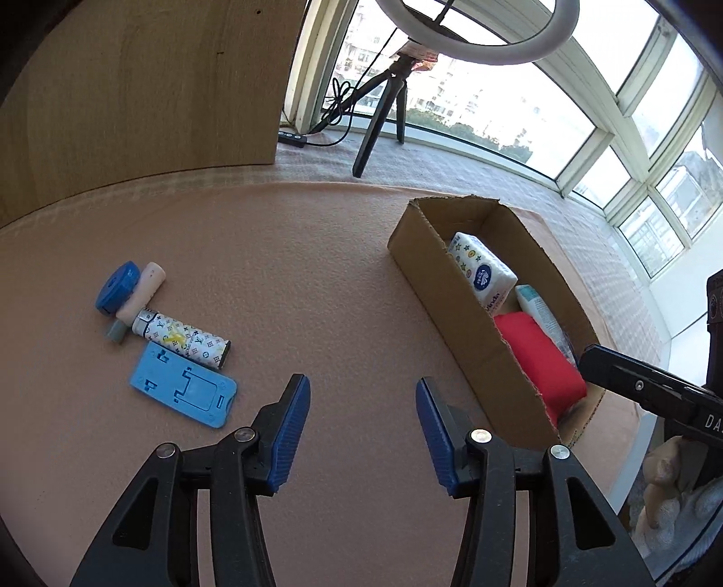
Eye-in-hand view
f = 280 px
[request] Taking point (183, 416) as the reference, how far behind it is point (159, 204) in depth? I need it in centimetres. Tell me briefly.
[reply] Around 8.0 cm, I think.
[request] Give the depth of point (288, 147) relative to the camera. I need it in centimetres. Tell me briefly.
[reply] Around 35.1 cm.
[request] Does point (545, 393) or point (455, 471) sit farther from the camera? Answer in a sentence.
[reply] Point (545, 393) lies farther out.
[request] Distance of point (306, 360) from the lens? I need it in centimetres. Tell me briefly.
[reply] Somewhere near 20.2 cm.
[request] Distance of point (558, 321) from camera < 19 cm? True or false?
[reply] False.
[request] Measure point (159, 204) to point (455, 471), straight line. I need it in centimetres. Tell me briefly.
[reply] 34.1 cm or so.
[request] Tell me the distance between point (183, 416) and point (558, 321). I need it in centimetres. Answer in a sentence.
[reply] It's about 39.4 cm.
